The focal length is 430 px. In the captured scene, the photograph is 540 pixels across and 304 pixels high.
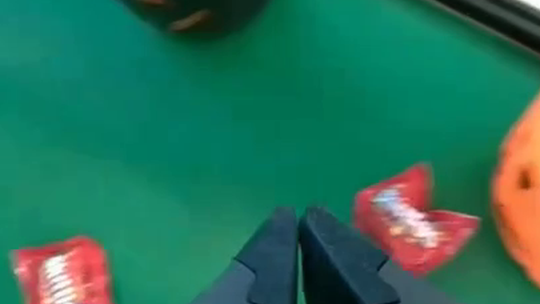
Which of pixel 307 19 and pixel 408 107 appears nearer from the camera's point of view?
pixel 408 107

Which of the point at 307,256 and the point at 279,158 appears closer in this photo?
the point at 307,256

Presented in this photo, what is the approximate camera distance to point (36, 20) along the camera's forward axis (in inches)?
16.19

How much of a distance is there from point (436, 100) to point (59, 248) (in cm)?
31.9

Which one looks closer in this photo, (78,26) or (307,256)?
(307,256)

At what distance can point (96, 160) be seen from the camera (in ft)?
1.20

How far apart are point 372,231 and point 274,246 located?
233 millimetres

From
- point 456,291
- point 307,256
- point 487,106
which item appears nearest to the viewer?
point 307,256

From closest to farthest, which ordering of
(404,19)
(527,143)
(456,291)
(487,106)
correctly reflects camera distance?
(527,143) → (456,291) → (487,106) → (404,19)

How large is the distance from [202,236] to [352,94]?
162 mm

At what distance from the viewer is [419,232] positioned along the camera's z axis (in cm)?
27.9

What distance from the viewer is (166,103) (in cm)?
36.8

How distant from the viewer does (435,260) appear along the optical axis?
0.27 meters

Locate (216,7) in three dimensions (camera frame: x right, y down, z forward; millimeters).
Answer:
(-39, -105, 314)

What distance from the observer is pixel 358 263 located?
7.4cm

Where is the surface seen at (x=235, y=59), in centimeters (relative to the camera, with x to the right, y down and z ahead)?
(-3.0, -7.9, 36.6)

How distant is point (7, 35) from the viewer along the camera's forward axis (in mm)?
413

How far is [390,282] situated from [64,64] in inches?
15.79

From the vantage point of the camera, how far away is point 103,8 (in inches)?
15.78

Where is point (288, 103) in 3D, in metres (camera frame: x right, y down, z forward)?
(0.015, -0.039, 0.349)

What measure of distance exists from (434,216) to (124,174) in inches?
9.51

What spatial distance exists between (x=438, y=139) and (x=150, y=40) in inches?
10.09

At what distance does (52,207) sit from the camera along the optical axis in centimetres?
36.3
